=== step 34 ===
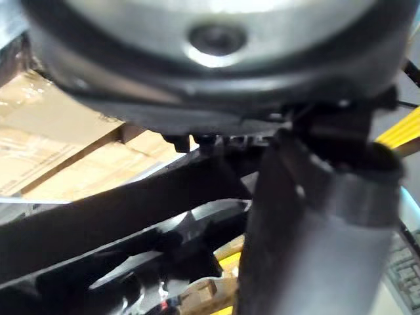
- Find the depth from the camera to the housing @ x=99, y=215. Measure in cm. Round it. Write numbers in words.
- thirteen centimetres
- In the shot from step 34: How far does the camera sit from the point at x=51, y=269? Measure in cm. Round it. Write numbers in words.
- twelve centimetres
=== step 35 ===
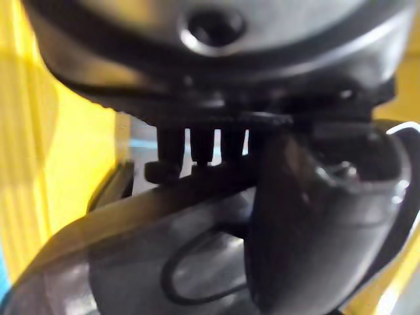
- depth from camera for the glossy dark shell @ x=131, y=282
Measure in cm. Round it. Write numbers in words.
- eight centimetres
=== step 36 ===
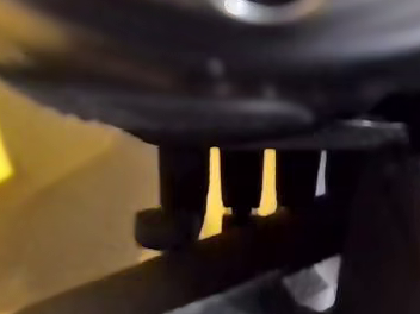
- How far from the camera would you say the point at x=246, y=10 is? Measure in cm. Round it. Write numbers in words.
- five centimetres
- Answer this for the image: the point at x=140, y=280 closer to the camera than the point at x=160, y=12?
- nope
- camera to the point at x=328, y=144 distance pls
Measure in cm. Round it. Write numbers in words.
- seven centimetres
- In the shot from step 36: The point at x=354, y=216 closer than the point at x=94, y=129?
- yep
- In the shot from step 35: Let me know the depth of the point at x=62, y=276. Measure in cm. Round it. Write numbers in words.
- seven centimetres
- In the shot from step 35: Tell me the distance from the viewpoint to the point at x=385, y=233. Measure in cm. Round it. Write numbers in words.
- four centimetres
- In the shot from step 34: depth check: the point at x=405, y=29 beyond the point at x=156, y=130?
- nope
